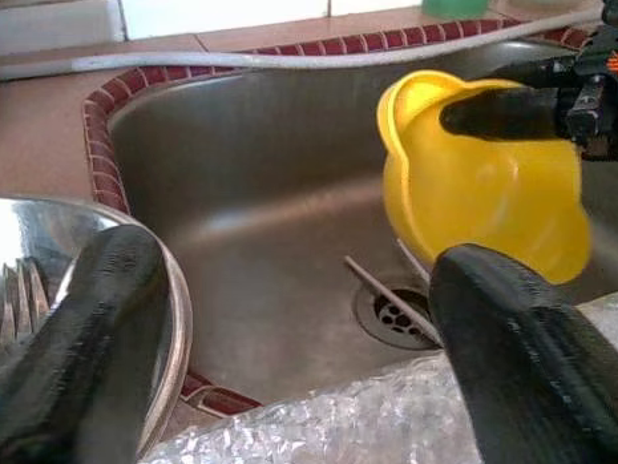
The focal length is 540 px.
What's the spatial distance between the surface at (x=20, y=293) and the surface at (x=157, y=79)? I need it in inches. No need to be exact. 10
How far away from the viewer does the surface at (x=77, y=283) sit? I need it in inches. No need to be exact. 3
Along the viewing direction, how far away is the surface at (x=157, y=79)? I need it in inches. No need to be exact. 16
